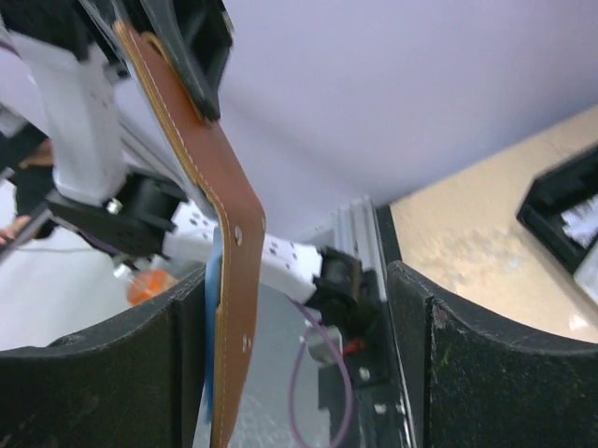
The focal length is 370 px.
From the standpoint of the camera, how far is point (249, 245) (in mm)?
148

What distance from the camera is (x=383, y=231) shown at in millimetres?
700

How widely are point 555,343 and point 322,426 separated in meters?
0.50

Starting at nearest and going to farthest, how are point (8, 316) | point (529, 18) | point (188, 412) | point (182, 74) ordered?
1. point (188, 412)
2. point (182, 74)
3. point (529, 18)
4. point (8, 316)

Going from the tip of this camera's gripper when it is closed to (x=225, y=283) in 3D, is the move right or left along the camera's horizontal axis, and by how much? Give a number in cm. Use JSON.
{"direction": "left", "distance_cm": 2.6}

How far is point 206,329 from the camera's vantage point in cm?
12.6

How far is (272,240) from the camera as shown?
0.48 metres

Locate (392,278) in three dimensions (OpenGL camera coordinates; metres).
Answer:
(0.032, -0.018, -0.135)

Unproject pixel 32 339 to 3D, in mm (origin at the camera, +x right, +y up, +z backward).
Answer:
(-1702, -688, -2257)

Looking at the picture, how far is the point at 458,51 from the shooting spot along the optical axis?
22.45 inches

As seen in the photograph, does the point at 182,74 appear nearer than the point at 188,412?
No

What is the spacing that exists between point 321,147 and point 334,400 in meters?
0.44

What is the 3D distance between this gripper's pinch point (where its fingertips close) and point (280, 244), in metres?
0.33

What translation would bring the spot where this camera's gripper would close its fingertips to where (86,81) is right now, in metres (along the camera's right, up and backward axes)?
(-0.181, 0.139, -0.152)

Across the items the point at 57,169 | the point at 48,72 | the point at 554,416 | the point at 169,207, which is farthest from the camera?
the point at 169,207

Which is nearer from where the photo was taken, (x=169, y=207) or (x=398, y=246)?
(x=169, y=207)

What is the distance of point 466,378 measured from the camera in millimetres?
75

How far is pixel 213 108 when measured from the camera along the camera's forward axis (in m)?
0.16

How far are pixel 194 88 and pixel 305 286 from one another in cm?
34.9

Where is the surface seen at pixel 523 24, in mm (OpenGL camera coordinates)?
(327, 306, -542)

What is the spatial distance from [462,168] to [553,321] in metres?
0.36

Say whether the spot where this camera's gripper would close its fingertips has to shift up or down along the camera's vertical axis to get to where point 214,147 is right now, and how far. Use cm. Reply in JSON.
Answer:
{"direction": "up", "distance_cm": 5.0}

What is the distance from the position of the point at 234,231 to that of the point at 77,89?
0.872 feet

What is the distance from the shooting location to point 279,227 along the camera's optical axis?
85.8 cm

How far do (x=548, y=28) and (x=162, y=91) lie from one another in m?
0.64

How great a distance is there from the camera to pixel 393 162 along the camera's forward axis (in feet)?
2.35

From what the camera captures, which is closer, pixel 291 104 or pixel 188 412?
pixel 188 412
